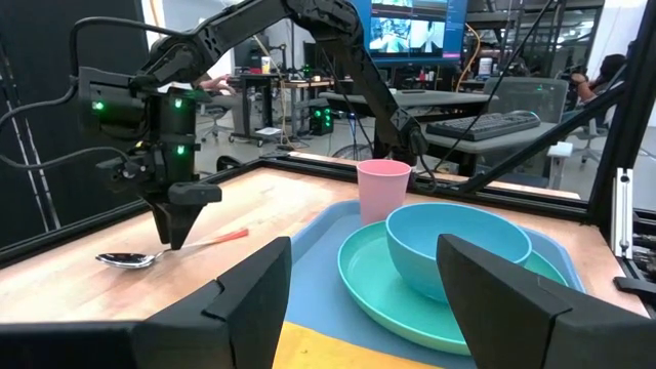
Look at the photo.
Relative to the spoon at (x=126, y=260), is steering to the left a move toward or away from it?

Toward.

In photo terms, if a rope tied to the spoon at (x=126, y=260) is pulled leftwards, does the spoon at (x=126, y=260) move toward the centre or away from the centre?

Away from the centre.

